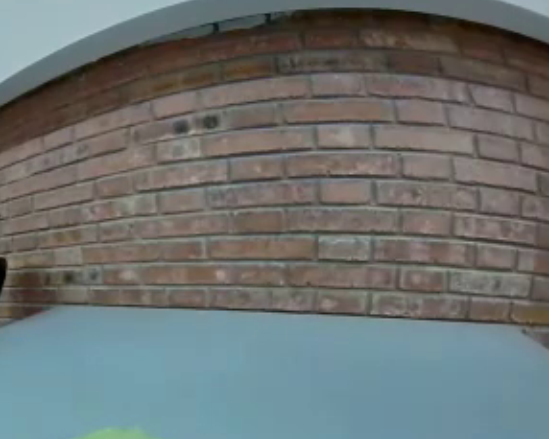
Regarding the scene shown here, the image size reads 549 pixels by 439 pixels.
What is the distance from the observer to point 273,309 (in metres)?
0.638

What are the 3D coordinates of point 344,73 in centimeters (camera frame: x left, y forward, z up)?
(-15.8, 65.2, 30.9)

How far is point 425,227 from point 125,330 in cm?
64.9

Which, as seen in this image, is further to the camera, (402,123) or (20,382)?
(402,123)

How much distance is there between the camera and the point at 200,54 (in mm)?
665

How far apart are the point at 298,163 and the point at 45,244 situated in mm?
712

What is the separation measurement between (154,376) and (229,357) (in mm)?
121

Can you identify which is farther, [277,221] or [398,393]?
[277,221]

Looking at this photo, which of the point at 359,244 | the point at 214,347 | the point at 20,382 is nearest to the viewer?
the point at 20,382

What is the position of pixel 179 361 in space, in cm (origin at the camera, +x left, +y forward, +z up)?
(13.0, 36.9, -20.3)

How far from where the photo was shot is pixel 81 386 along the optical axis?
266mm

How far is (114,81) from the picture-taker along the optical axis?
2.206ft

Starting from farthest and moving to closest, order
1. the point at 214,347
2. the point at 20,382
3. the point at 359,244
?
1. the point at 359,244
2. the point at 214,347
3. the point at 20,382

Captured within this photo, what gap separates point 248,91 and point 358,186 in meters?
0.304

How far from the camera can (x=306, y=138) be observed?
65.1cm

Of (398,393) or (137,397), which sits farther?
(398,393)

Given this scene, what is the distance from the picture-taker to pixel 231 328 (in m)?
0.524

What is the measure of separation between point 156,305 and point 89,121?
0.520 metres

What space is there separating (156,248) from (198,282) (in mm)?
134

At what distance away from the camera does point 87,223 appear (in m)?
0.663

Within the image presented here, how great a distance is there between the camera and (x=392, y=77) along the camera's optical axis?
64.8cm

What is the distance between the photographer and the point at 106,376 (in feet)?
0.977

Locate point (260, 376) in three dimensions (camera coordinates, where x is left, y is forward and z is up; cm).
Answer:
(0.9, 34.5, -20.0)
